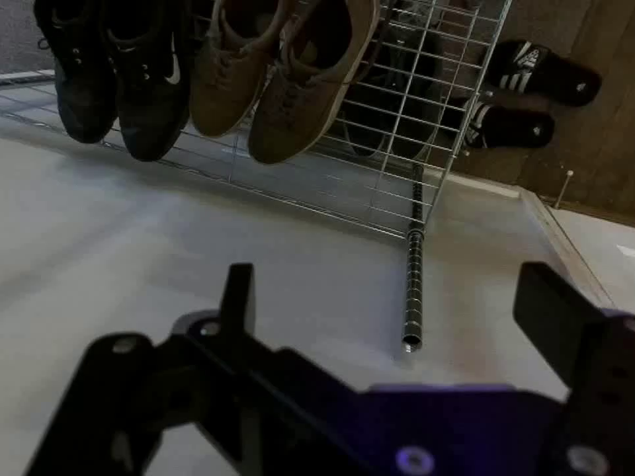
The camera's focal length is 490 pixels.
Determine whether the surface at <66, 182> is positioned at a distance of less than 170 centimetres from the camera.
Yes
